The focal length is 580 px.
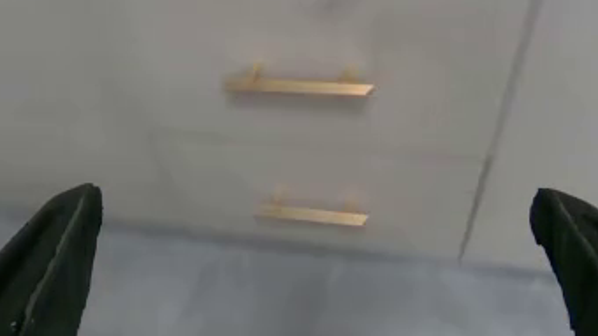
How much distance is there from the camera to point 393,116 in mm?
643

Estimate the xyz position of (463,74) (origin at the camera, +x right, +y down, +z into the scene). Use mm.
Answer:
(161, -91, 582)

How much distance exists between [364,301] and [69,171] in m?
0.482

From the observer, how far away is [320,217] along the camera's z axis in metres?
0.806

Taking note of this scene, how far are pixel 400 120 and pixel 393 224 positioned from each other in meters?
0.217

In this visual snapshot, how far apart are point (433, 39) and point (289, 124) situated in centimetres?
19.9

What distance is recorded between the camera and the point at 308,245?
91.5cm

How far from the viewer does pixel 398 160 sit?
702mm

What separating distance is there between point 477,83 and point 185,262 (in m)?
0.539

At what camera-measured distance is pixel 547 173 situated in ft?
2.226

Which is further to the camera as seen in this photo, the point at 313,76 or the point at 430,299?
the point at 430,299

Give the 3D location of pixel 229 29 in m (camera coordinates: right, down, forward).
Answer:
(-0.070, -0.137, 0.584)

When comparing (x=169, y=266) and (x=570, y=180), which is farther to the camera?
(x=169, y=266)

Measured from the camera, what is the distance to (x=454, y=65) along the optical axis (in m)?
0.576

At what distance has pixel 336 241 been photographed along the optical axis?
2.932 feet

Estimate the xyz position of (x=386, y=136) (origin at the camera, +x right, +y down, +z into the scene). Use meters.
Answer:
(0.099, -0.035, 0.671)

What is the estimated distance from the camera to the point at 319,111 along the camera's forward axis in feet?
2.157

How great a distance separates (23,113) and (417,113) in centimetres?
50.7

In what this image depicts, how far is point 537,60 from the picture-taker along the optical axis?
0.557 m

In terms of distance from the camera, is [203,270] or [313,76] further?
[203,270]

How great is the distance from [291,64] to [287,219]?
318 mm
